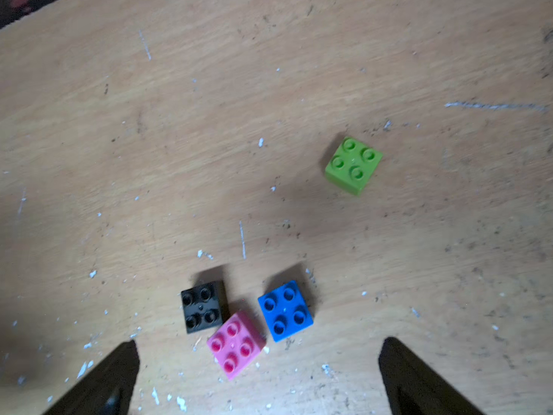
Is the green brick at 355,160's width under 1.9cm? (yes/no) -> no
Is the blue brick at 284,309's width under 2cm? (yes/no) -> no
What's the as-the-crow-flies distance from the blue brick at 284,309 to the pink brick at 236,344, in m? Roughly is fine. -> 0.04
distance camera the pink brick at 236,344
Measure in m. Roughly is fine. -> 0.19
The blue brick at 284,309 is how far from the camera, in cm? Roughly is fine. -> 19
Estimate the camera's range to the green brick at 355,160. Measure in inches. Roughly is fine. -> 8
